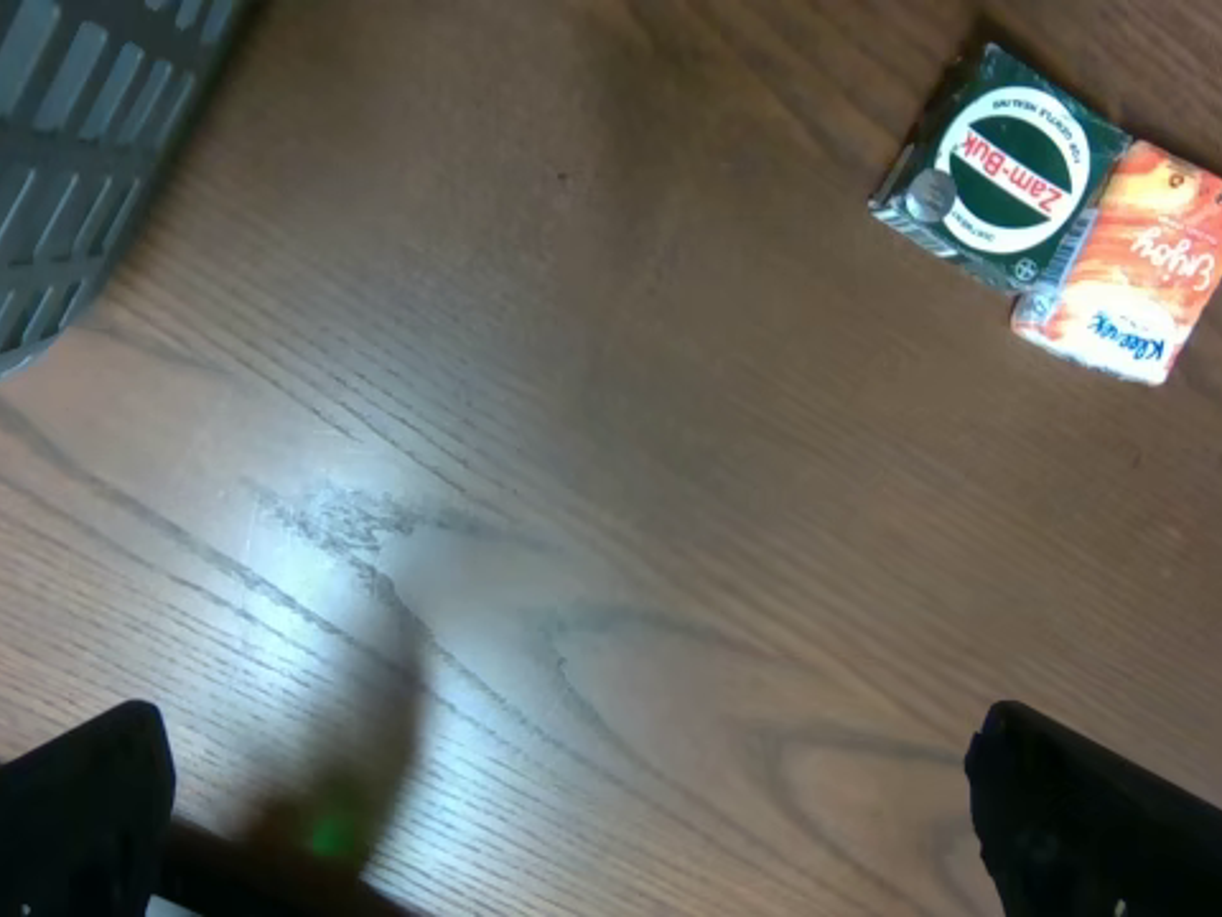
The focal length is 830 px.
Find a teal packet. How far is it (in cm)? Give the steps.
Location: (991, 189)
Edge pixels: (920, 122), (1087, 225)
Size in the image = √((1087 - 920)² + (225 - 122)²) = 196 px
Physical size ≈ 7.0 cm
Distance from the camera = focal length × physical size / size in the image = 830 × 7.0 / 196 = 29.6 cm
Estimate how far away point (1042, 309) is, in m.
0.302
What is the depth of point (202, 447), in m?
0.325
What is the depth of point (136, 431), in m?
0.323
